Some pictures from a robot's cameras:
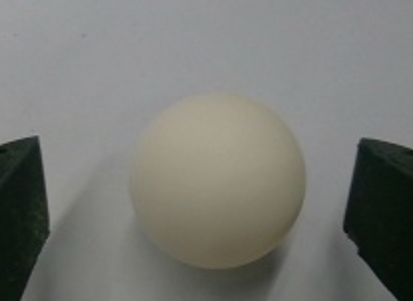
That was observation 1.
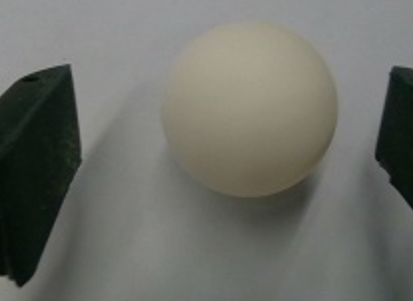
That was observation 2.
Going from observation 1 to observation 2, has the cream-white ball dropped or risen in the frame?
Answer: Risen.
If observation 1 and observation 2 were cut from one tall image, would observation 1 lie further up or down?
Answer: Up.
